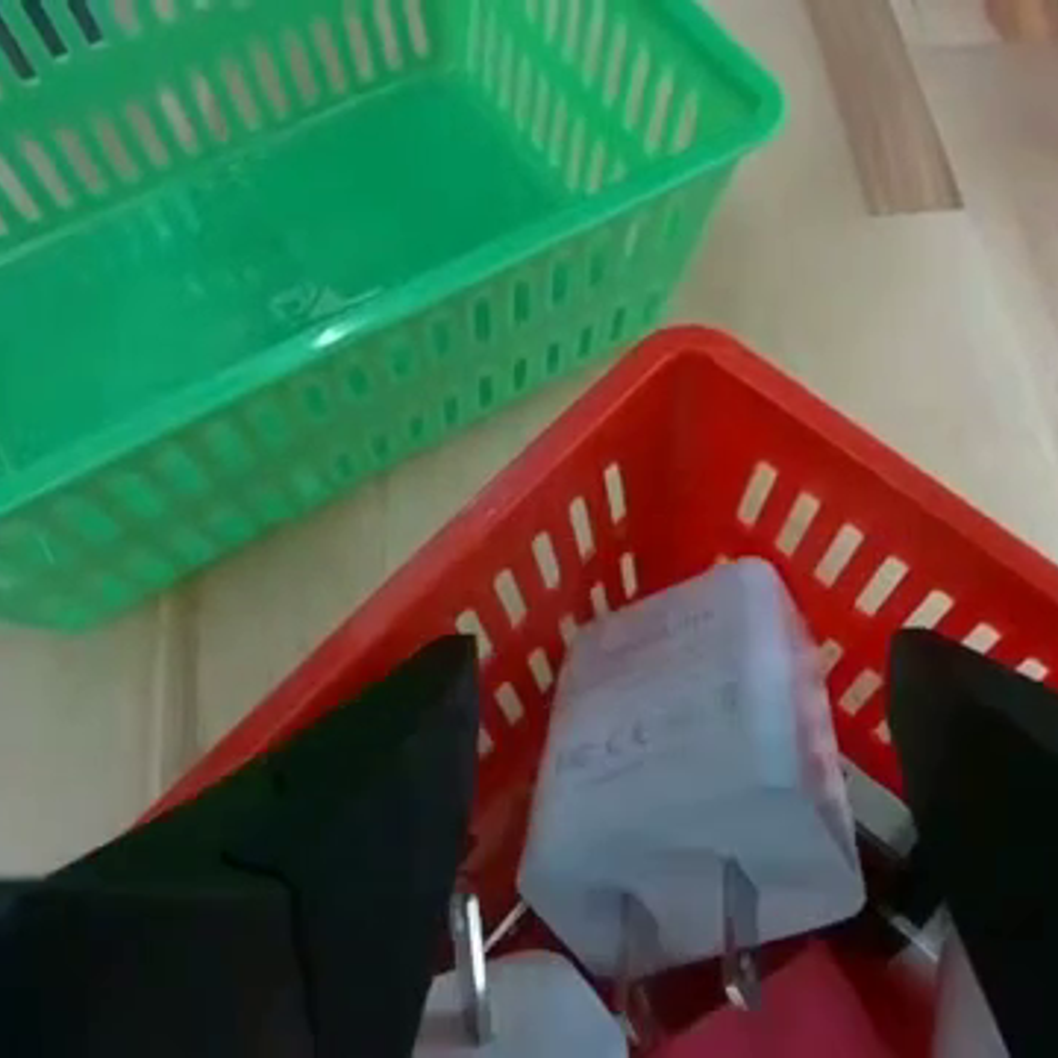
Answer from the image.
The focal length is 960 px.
Would a 9.4 cm slot accommodate the white plug block widthwise? (yes/no)
yes
